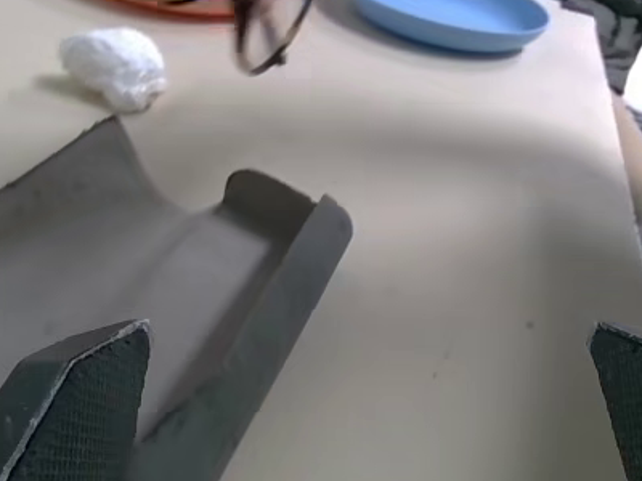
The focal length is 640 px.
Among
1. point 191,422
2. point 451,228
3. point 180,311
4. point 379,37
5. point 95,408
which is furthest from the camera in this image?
point 379,37

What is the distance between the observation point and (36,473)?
6.2 cm

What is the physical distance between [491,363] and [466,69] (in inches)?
12.88

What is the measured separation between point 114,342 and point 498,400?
17.2cm

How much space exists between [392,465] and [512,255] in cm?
14.4

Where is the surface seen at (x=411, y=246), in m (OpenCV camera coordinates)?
(0.042, 0.003, 0.293)

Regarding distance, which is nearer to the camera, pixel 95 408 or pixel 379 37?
pixel 95 408

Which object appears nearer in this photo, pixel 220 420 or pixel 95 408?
pixel 95 408

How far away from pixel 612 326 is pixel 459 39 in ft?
1.504

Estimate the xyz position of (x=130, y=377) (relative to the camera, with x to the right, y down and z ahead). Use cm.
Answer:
(-2.8, 2.0, 9.1)

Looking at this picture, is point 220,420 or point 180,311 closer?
point 220,420

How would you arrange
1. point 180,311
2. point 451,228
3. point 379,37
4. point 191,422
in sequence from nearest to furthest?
point 191,422
point 180,311
point 451,228
point 379,37

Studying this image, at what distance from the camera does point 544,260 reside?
305mm

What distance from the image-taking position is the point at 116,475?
3.28 inches

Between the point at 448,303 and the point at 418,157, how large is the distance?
0.416 ft

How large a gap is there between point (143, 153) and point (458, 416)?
0.198m

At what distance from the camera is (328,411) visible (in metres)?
0.207

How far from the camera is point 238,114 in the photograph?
1.211 ft

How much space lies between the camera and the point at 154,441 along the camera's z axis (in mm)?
152

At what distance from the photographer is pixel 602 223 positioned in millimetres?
346

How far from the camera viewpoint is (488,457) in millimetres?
202

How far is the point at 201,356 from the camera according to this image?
21.6 cm

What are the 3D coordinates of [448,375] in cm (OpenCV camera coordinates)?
(4.7, 5.0, 23.0)
